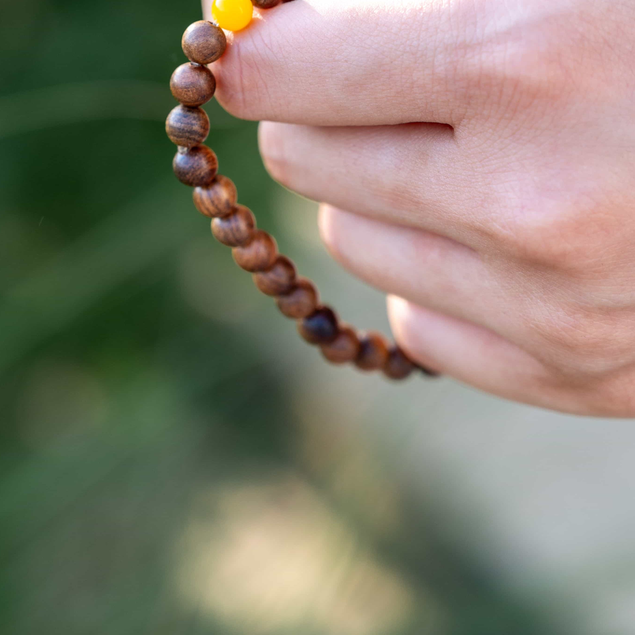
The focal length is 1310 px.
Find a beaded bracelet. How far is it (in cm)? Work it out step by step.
Location: (225, 194)
Edges: (214, 2), (332, 362)
Size in pixels = sqrt((332 - 214)^2 + (362 - 2)^2) = 379 px
True size ≈ 6.3 cm
Distance = focal length * true size / size in pixels = 1310 * 6.3 / 379 = 21.8 cm
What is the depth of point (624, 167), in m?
0.19
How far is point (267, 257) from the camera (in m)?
0.23
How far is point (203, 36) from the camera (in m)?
0.20
